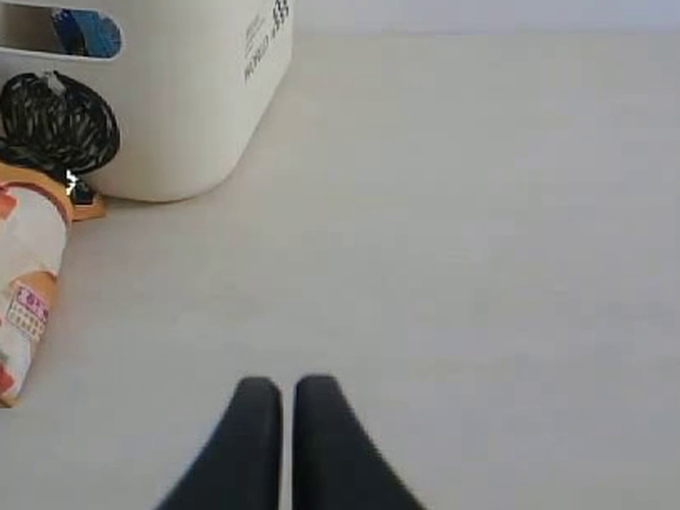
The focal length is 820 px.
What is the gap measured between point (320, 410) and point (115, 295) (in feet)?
1.04

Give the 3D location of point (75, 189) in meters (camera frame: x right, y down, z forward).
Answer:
(-0.141, -0.035, 0.431)

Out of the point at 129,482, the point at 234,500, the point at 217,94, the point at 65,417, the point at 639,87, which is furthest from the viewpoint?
the point at 639,87

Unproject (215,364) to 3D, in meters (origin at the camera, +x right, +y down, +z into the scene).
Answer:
(-0.056, 0.049, 0.368)

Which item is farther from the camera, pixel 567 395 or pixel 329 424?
pixel 567 395

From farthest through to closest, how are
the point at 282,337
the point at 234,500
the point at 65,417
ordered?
the point at 282,337, the point at 65,417, the point at 234,500

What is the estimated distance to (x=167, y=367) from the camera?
0.37m

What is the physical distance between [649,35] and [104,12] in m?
0.46

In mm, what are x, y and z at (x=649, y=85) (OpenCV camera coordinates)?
(220, -121, 596)

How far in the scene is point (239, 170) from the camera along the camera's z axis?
49.3cm

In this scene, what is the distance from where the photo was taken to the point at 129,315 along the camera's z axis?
391 millimetres

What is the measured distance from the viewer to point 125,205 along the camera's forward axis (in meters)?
0.46

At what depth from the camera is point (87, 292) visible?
15.87 inches

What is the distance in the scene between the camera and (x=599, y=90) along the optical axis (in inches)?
23.13

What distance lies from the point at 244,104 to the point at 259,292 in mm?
128

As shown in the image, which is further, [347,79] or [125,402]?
[347,79]

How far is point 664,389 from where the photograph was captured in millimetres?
368

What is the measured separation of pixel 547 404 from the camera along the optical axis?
0.36 meters

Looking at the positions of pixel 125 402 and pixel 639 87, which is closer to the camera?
pixel 125 402

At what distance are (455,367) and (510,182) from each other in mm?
160

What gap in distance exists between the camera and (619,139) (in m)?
0.54

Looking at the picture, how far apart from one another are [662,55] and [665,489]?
41.1 centimetres
